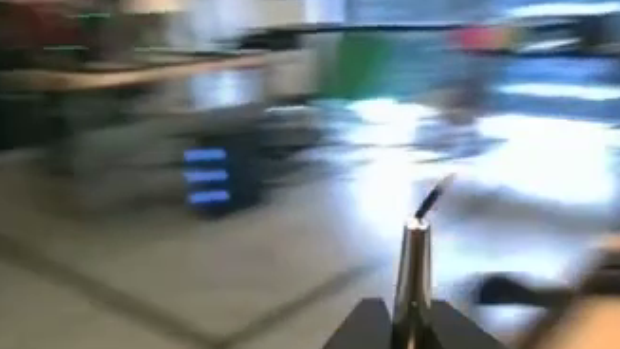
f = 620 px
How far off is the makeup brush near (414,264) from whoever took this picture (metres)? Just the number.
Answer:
0.09
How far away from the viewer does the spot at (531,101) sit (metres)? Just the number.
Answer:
3.80
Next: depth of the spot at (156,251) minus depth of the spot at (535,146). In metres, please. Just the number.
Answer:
-0.75
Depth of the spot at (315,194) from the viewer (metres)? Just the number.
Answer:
3.81
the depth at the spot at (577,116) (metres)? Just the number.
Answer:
3.63
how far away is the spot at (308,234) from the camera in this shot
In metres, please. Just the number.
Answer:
3.17
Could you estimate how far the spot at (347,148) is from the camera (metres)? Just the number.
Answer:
4.44
